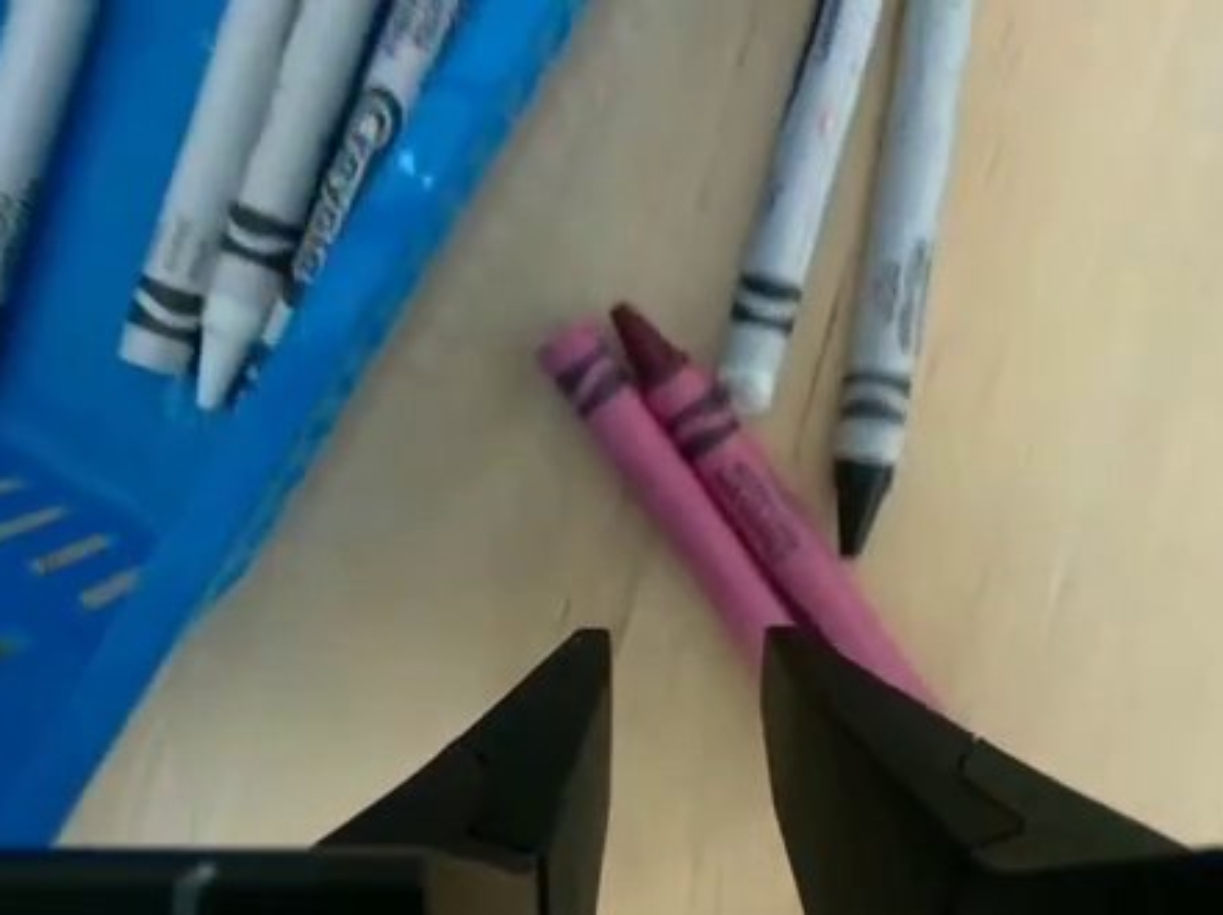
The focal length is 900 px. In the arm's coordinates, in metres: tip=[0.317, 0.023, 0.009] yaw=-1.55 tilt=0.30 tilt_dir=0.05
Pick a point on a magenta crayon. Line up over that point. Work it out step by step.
Magenta crayon: at (580, 364)
Where the gripper would land: (683, 630)
Gap right in the picture ≈ -0.014 m
Gap up in the picture ≈ 0.036 m
Picture right, in the arm's axes = (cos(yaw), sin(yaw)) = (cos(-1.55), sin(-1.55)) = (0.021, -1.000)
Picture up, in the arm's axes = (-sin(yaw), cos(yaw)) = (1.000, 0.021)
Move = gap right × picture right + gap up × picture up = -0.014 × (0.021, -1.000) + 0.036 × (1.000, 0.021) = (0.036, 0.015) m
Goal = tip + move = (0.317, 0.023) + (0.036, 0.015) = (0.353, 0.038) m
Length of the move = √(0.036² + 0.015²) = 0.039 m
Lined up to begin with (within 0.02 m)? 0.039 ≥ 0.02, so no
